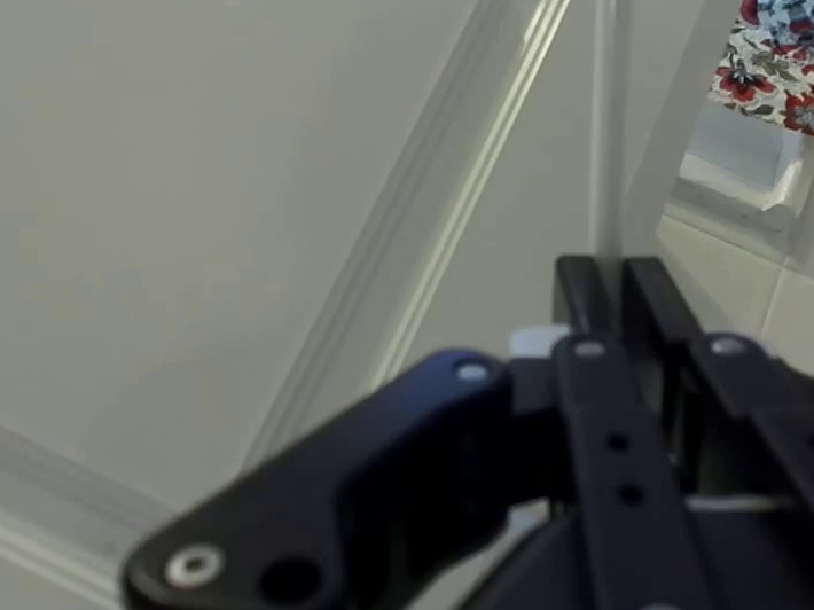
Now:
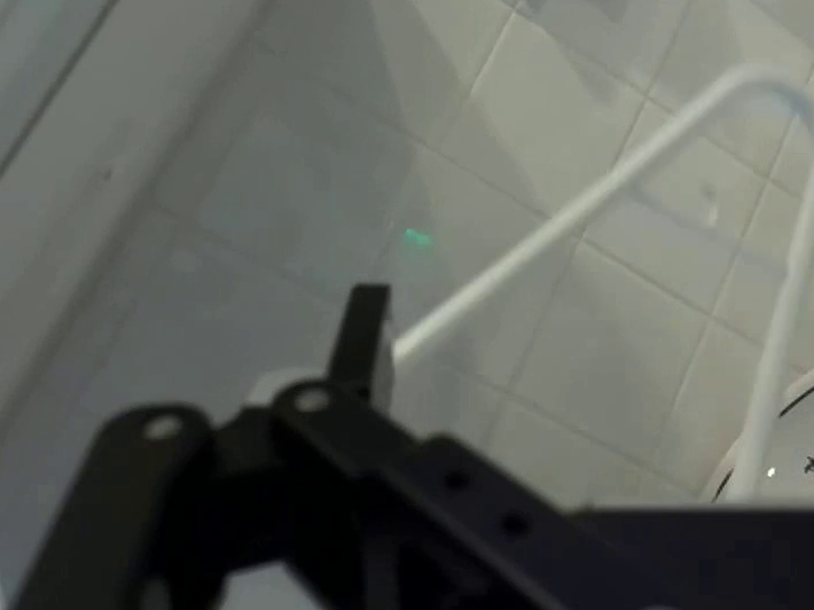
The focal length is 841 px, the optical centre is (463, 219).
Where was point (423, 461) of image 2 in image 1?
on the gripper
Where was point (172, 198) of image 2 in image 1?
hidden
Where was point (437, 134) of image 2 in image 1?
hidden
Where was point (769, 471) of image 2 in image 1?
out of view
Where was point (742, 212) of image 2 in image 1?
out of view
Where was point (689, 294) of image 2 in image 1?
out of view
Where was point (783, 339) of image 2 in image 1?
out of view
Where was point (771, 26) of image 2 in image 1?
out of view
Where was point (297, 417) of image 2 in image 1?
on the gripper
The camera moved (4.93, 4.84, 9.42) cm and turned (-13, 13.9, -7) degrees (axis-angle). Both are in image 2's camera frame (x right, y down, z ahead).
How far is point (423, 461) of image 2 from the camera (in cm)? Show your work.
Same point in image 1: it moves with the camera, so can't triangulate
Estimated depth ≈ 9.4 cm
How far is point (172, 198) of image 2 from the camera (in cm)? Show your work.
Same point in image 1: hidden, so can't triangulate
Estimated depth ≈ 48.4 cm
